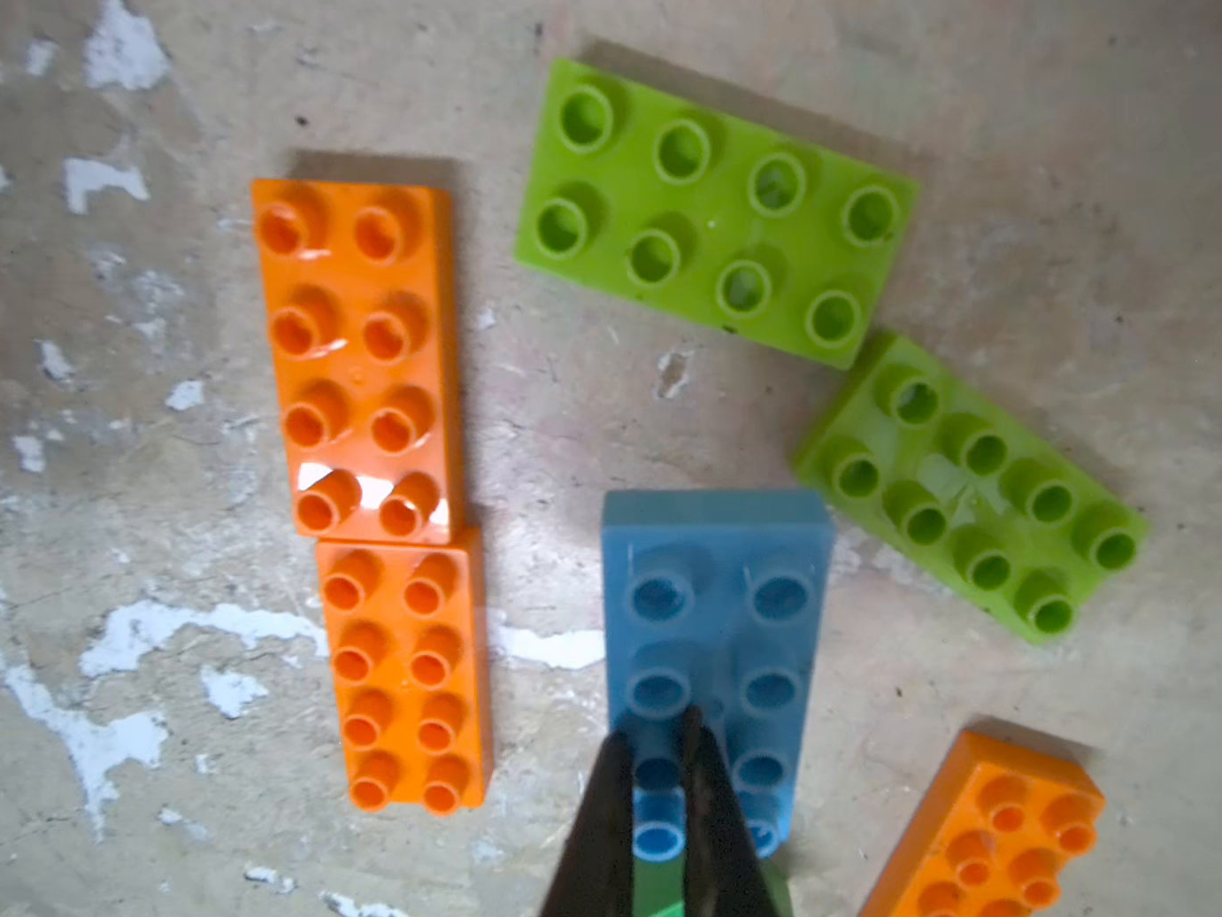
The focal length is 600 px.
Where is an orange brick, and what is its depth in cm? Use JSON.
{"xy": [1005, 816], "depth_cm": 13.5}
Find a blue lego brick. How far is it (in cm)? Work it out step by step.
Location: (717, 562)
Edges: (608, 676), (811, 675)
Apparent size = sqrt((811 - 608)^2 + (676 - 675)^2) = 203 px
Actual size ≈ 3.0 cm
Depth = focal length * actual size / apparent size = 600 * 3.0 / 203 = 8.9 cm
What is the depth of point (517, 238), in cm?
10.4
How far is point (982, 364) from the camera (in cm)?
11.8
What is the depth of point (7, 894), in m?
0.166
